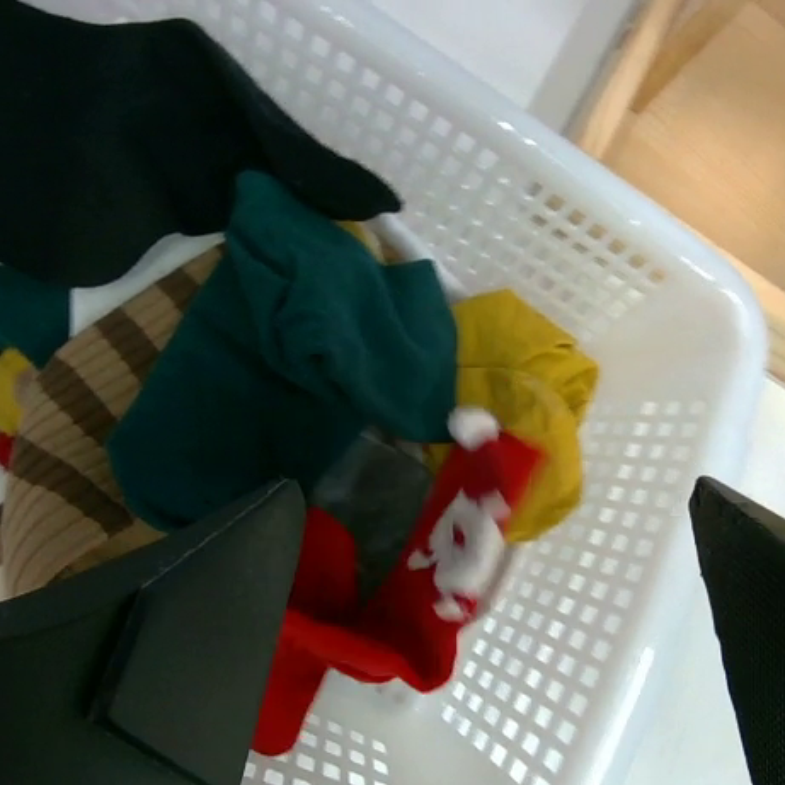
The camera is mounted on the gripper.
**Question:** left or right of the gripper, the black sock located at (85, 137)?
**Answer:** Left.

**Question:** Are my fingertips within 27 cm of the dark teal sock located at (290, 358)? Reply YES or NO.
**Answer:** YES.

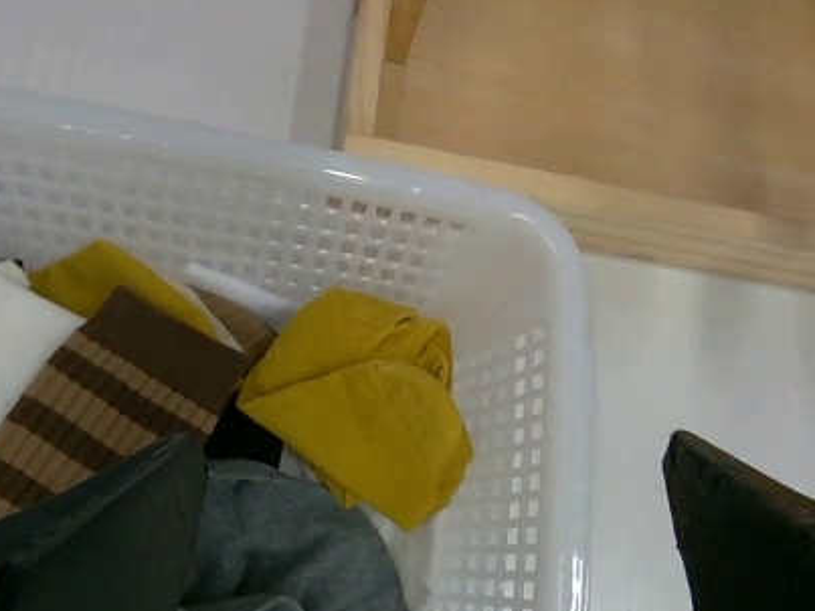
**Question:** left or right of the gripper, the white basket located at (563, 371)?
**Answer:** Right.

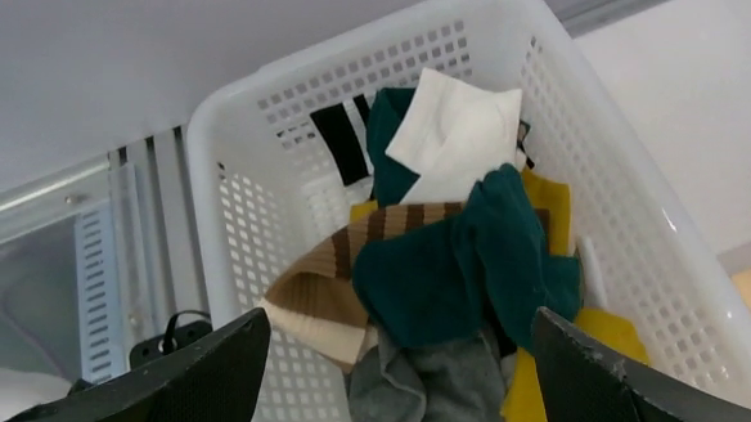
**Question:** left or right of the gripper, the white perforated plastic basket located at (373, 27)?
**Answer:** Left.

